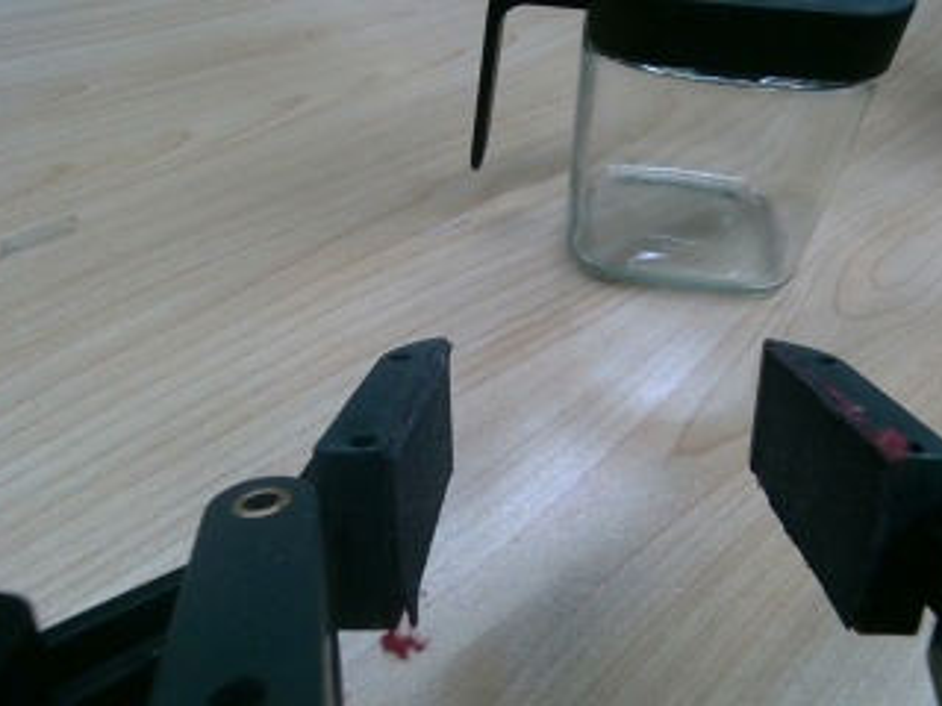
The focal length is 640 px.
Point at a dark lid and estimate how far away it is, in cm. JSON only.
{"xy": [819, 39], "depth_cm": 13.7}
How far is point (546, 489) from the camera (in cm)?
14.6
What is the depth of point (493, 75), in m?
0.180
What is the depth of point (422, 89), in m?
0.281
